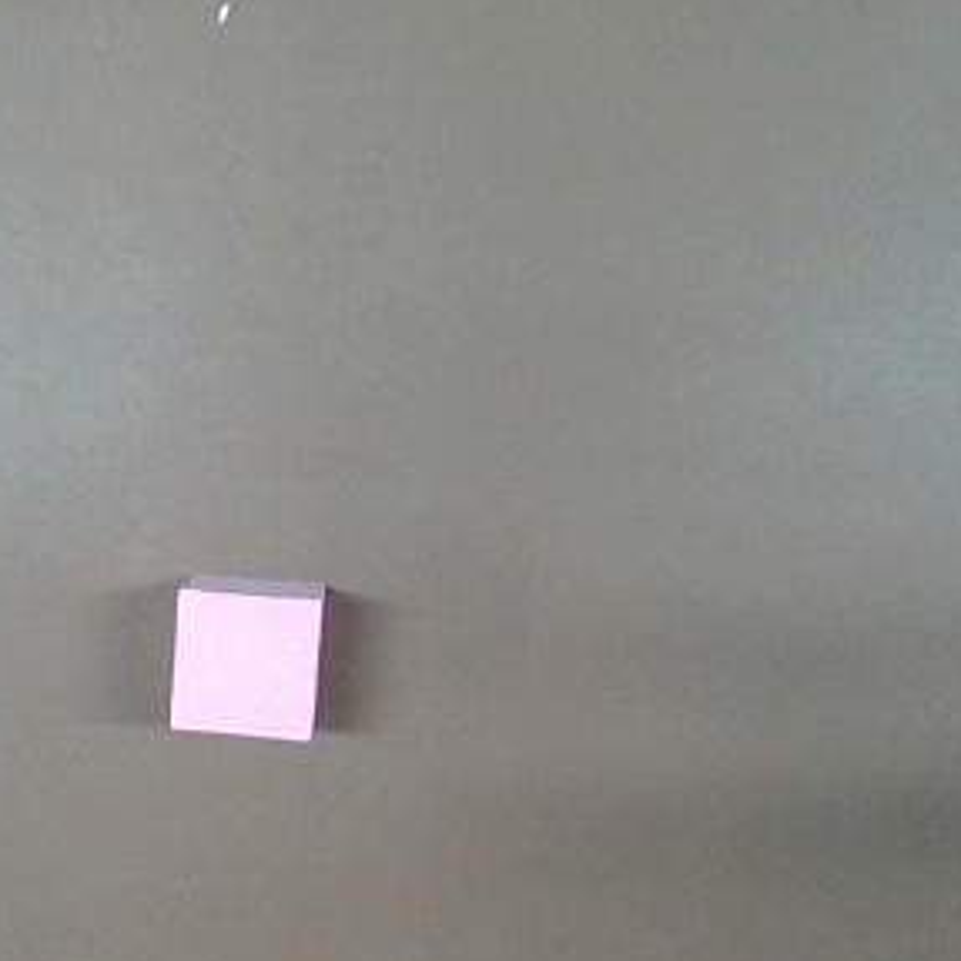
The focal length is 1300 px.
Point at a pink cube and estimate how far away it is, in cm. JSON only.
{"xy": [249, 634], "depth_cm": 54.3}
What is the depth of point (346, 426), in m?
0.591
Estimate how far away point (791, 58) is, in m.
0.560
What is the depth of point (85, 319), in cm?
59.1
